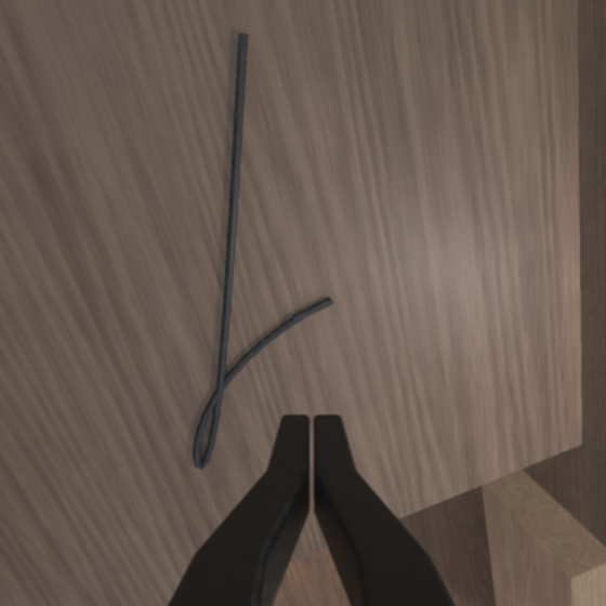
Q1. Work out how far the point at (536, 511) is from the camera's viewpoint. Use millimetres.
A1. 1282 mm.

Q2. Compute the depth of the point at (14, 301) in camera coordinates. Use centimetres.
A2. 32.4 cm.

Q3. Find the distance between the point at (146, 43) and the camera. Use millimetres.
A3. 294 mm.

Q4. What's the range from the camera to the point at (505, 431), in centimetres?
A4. 48.3 cm.

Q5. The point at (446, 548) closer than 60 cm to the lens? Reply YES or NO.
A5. NO.

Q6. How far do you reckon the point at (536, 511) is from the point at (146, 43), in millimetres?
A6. 1511 mm.

